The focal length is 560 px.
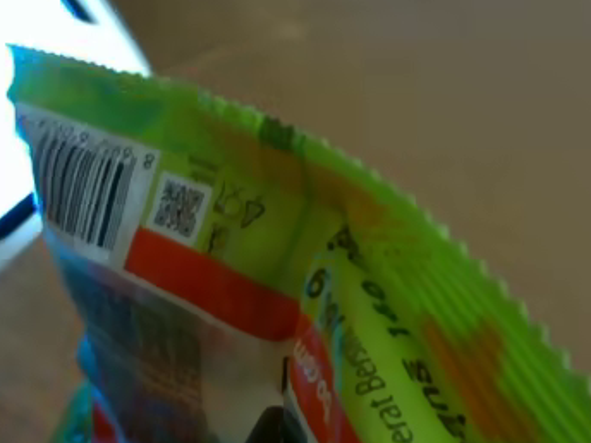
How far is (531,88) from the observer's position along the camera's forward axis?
23.1cm

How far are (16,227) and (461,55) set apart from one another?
0.606 feet

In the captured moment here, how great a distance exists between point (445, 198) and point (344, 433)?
0.778 ft

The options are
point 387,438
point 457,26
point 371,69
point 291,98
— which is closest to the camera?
point 387,438

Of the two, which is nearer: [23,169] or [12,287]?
[23,169]

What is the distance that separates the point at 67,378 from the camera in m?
0.280

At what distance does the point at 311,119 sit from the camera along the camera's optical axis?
286 millimetres

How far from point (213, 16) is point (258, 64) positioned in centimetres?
3.0

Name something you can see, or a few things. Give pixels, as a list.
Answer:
- snack packet (447, 342)

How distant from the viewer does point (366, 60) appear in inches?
9.89

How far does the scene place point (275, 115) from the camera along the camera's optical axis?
292mm

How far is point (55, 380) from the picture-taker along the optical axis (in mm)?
275

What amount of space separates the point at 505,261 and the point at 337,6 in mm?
168

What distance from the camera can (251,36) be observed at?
0.264m

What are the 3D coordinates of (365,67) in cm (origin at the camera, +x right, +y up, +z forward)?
(3.2, 7.0, 25.5)

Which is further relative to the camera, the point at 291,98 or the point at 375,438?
the point at 291,98

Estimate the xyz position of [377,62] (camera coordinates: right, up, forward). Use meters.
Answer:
(0.037, 0.071, 0.250)

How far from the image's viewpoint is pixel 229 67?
282 mm
